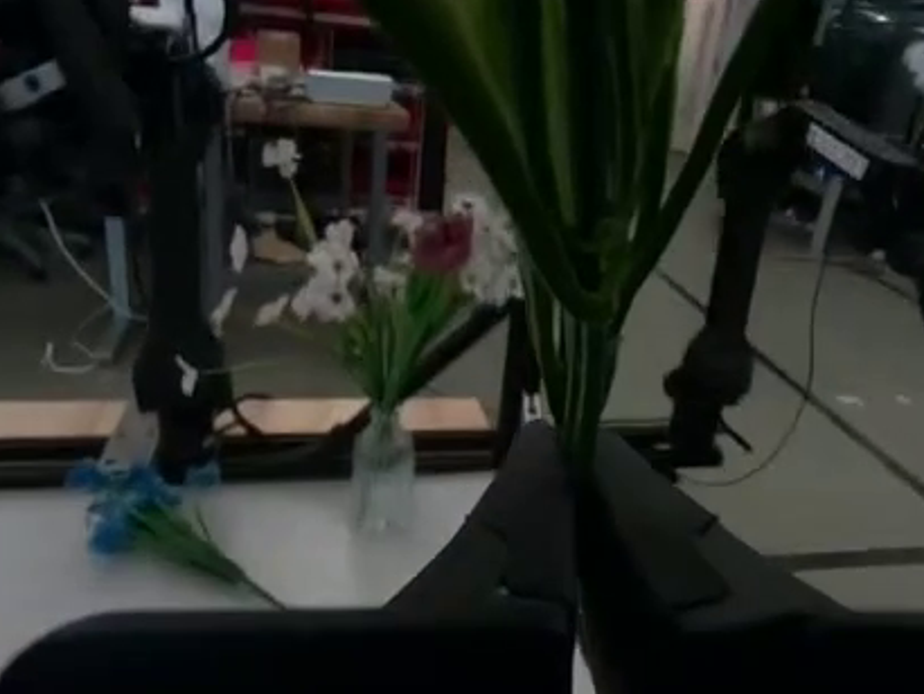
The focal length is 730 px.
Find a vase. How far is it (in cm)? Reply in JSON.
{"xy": [384, 454], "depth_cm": 72.6}
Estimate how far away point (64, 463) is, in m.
0.77
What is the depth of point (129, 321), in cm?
312.1
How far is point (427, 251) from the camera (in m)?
0.56
